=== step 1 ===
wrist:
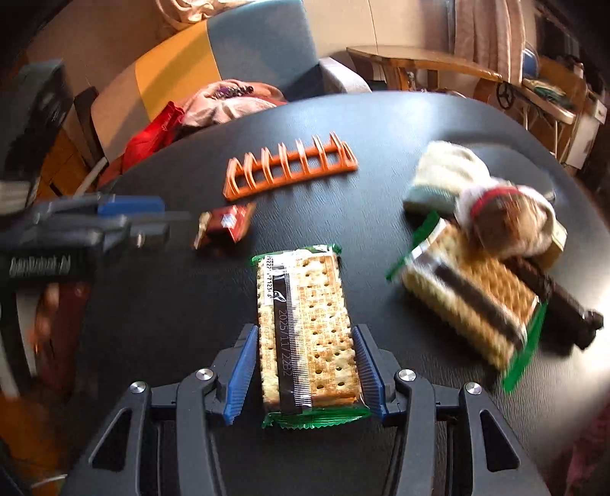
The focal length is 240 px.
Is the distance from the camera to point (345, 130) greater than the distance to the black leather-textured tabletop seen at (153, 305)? Yes.
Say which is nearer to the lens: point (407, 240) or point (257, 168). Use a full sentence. In the comparison between point (407, 240) and point (257, 168), the closer to the camera is point (407, 240).
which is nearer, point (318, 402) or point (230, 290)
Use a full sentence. Between point (318, 402) and point (230, 290), the one closer to the camera is point (318, 402).
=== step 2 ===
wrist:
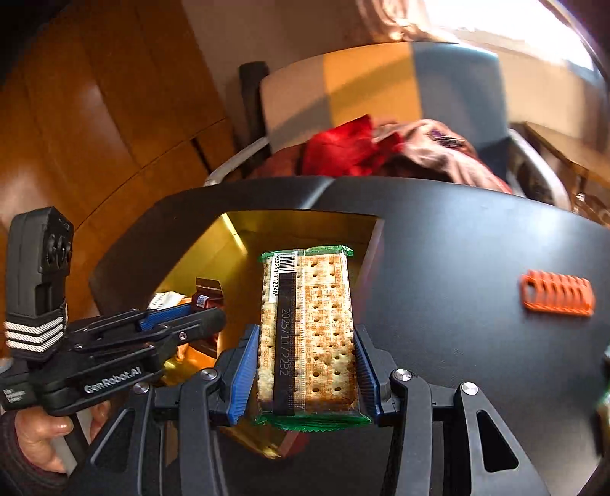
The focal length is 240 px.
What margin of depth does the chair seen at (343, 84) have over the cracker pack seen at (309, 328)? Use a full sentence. Seen from the camera, the chair seen at (343, 84) lies further off than the cracker pack seen at (309, 328) by about 0.63 meters.
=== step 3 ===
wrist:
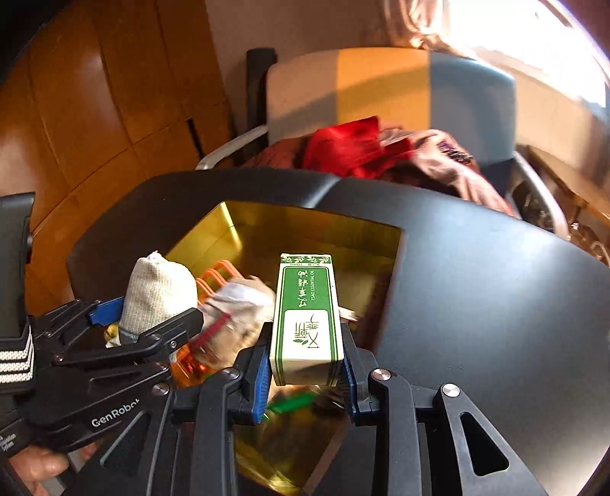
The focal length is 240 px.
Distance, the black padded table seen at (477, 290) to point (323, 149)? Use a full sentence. The segment joining the black padded table seen at (477, 290) and point (323, 149) has a length of 0.60 meters.
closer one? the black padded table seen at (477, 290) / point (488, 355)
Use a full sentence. Comparing how far the black padded table seen at (477, 290) and point (488, 355) are from the camera, the nearer is point (488, 355).
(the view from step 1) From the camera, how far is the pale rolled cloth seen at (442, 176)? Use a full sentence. From where the picture was taken, the pale rolled cloth seen at (442, 176) is about 0.14 meters away.
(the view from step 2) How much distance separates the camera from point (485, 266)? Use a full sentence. In camera coordinates, point (485, 266) has a depth of 0.24 meters.
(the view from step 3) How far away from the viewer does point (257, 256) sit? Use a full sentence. The camera depth at point (257, 256) is 0.32 meters.
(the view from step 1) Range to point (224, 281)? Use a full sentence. Seen from the camera, point (224, 281) lies at a depth of 0.17 meters.
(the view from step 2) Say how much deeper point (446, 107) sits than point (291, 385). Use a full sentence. Point (446, 107) sits deeper in the scene than point (291, 385), by 0.50 meters.
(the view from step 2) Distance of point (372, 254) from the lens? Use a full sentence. The camera's distance to point (372, 254) comes out to 0.23 meters.
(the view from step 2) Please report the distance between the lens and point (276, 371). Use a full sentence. The distance between the lens and point (276, 371) is 0.10 meters.
